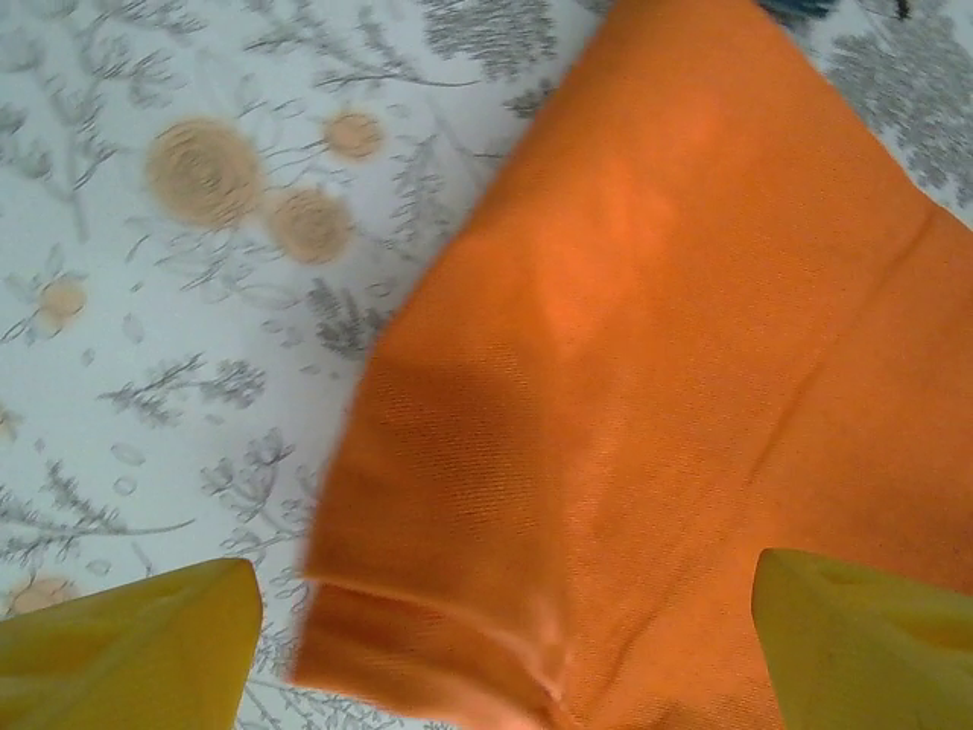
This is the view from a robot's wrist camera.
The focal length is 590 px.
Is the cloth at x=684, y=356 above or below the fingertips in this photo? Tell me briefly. In the photo, the cloth at x=684, y=356 is above the fingertips.
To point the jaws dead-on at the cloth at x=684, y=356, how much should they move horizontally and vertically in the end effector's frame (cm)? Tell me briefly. It's 7.4cm right and 2.7cm down in the gripper's frame.
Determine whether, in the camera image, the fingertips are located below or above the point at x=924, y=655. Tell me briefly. The fingertips appear above the point at x=924, y=655 in the camera image.
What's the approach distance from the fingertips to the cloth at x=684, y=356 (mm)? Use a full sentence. The along-axis distance from the fingertips to the cloth at x=684, y=356 works out to 144mm.
